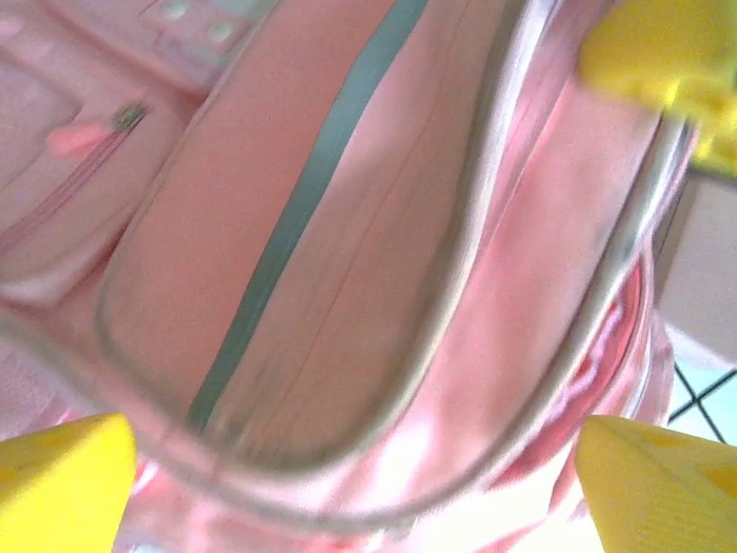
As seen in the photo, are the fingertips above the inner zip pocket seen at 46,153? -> No.
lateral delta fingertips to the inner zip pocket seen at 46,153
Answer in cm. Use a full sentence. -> The TCP must translate sideways to align with the inner zip pocket seen at 46,153, by 15.3 cm to the left.
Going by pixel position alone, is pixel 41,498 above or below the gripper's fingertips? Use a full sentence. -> Pixel 41,498 appears below the gripper's fingertips in the picture.
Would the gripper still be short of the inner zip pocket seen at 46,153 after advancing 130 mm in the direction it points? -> yes
